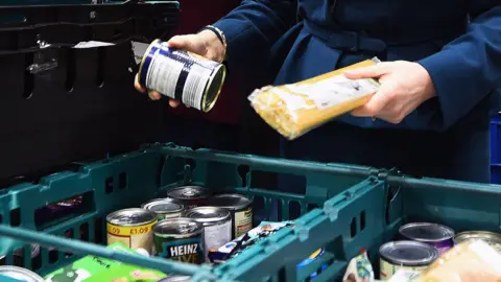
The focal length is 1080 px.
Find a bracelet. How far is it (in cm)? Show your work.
Position in the image: (218, 37)
Edges: (208, 25), (225, 56)
Apparent size = √((225 − 208)² + (56 − 25)²) = 35 px
True size ≈ 5.8 cm
Depth = focal length × true size ÷ apparent size = 1080 × 5.8 ÷ 35 = 179.0 cm
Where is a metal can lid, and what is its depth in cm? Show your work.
Position in the image: (408, 253)
Edges: (379, 251), (437, 255)
Apparent size = √((437 − 379)² + (255 − 251)²) = 58 px
True size ≈ 7.8 cm
Depth = focal length × true size ÷ apparent size = 1080 × 7.8 ÷ 58 = 145.2 cm
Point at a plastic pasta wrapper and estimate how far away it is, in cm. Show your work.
Position in the image: (312, 100)
Edges: (258, 114), (378, 83)
Apparent size = √((378 − 258)² + (114 − 83)²) = 124 px
True size ≈ 15.8 cm
Depth = focal length × true size ÷ apparent size = 1080 × 15.8 ÷ 124 = 137.6 cm
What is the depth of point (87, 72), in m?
1.647
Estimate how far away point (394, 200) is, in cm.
154.0
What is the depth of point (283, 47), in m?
1.794
